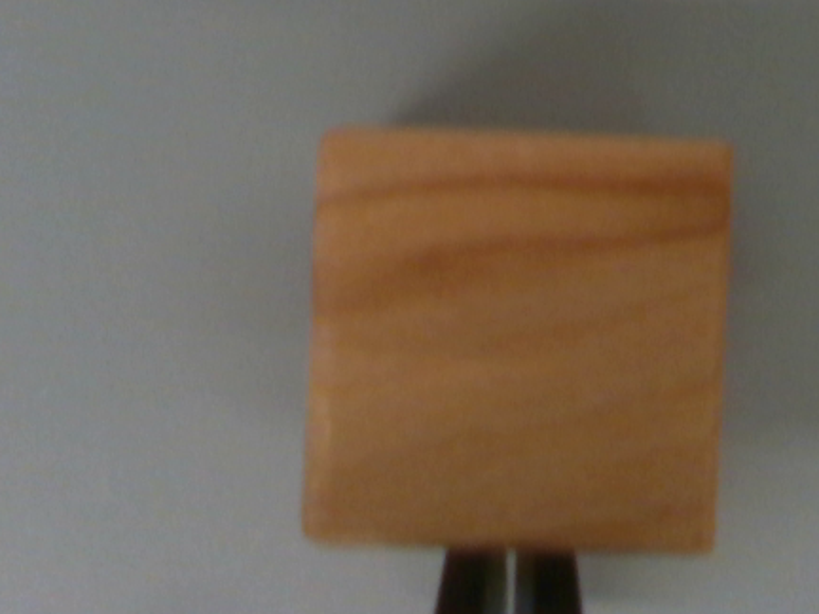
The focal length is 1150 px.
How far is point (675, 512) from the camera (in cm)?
12.3
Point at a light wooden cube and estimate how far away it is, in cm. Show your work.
Location: (520, 287)
Endpoints: (509, 546), (525, 133)
Size in pixels = √((525 − 509)² + (546 − 133)²) = 413 px
Real size ≈ 4.4 cm
Distance = focal length × real size ÷ size in pixels = 1150 × 4.4 ÷ 413 = 12.3 cm
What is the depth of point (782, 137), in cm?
16.6
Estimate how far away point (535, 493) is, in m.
0.123
